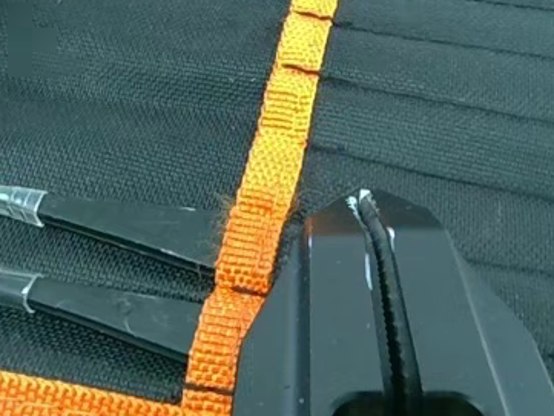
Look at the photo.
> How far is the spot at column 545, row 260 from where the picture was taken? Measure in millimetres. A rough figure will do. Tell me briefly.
It's roughly 95 mm from the lens.
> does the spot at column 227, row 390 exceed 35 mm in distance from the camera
Yes
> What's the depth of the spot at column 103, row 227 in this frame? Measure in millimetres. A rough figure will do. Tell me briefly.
I'd estimate 97 mm.
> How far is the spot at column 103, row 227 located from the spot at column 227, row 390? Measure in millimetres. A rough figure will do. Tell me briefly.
approx 32 mm
